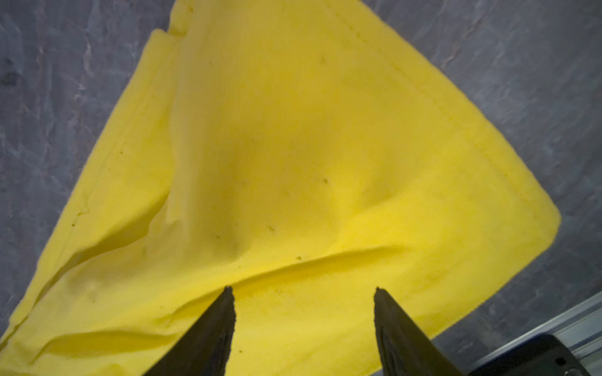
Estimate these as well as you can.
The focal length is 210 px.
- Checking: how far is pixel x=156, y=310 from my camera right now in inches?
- 5.6 inches
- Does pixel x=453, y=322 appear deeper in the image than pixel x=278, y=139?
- yes
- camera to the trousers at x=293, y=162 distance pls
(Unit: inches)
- 4.6 inches
